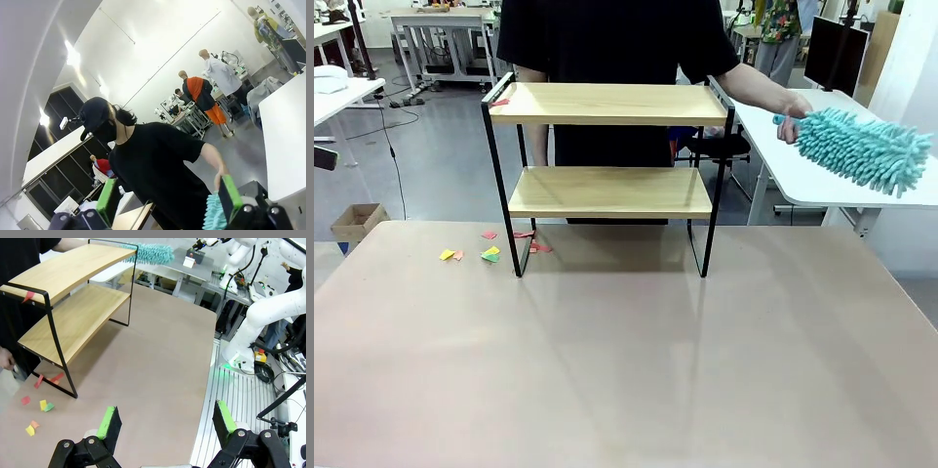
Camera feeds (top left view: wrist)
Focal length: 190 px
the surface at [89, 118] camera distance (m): 0.84
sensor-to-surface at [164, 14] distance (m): 5.04
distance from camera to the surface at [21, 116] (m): 2.08
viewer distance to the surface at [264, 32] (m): 2.65
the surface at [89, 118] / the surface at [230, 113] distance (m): 4.15
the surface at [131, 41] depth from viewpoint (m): 5.55
